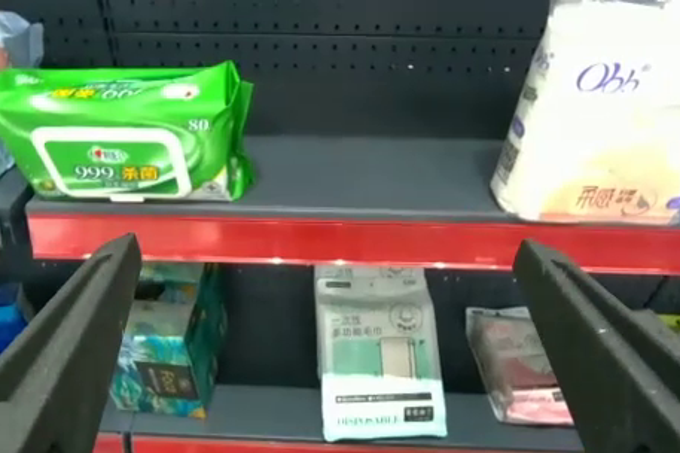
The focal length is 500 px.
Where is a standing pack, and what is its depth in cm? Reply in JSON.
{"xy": [630, 103], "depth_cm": 34.8}
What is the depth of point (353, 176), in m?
0.461
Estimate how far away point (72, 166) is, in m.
0.386
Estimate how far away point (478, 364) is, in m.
0.772
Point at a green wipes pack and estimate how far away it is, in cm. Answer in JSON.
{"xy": [124, 133], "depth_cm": 36.4}
